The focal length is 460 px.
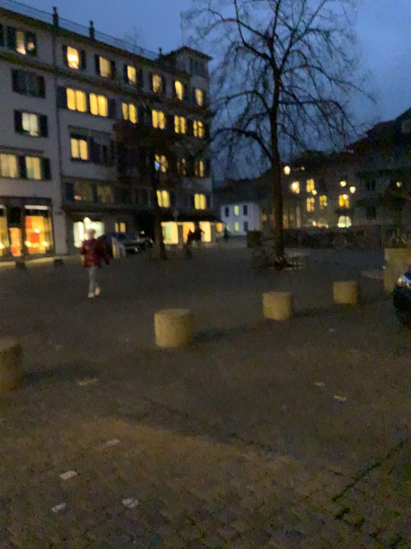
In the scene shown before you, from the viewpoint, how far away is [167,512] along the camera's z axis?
89.4 inches

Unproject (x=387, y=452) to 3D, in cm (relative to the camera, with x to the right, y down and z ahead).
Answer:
(115, 116, 289)

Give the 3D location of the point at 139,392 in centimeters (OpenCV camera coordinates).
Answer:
(-59, 112, 416)

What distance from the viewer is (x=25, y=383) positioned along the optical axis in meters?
4.38

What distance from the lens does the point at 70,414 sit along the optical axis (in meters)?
3.63

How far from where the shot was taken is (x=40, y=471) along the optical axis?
2.72 meters

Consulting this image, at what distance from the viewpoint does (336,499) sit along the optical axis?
2.39m

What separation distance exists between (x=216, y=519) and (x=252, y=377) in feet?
7.84

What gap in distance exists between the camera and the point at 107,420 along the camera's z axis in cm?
349

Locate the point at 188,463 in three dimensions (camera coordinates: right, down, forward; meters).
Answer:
(-0.10, 1.18, 2.79)

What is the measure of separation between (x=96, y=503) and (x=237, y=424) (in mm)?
1325

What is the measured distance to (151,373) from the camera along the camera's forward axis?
4734mm

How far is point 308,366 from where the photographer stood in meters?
4.89

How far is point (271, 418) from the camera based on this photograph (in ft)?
11.6
